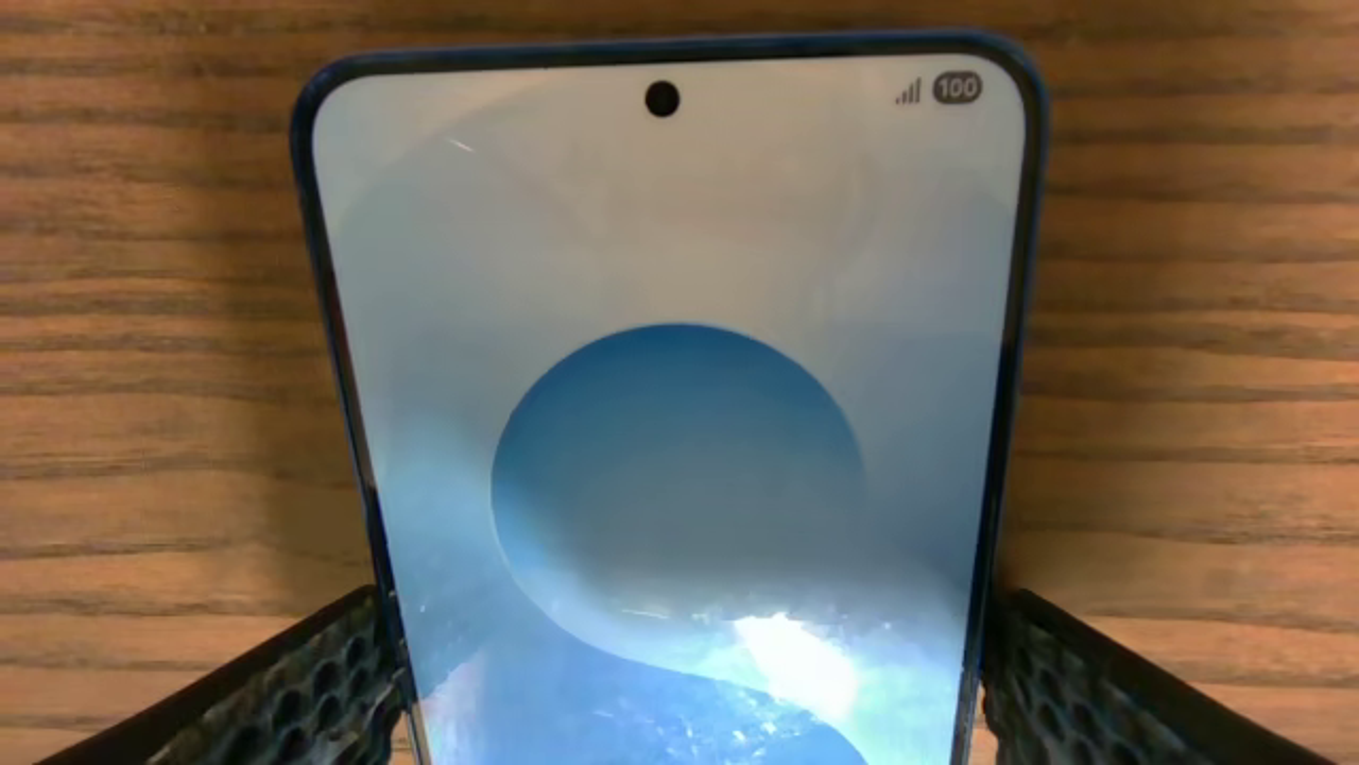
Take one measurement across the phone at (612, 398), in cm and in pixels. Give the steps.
Physical size ≈ 7.5 cm
Edge pixels: (342, 398), (1016, 398)
Size in the image = 1016 − 342 = 674 px
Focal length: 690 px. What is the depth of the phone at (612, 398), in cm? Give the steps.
Distance from the camera = focal length × physical size ÷ size in the image = 690 × 7.5 ÷ 674 = 7.7 cm
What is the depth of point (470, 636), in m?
0.086
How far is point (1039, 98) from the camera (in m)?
0.069
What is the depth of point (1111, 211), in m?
0.078
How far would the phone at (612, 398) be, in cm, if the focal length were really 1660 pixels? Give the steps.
Distance from the camera = focal length × physical size ÷ size in the image = 1660 × 7.5 ÷ 674 = 18.5 cm
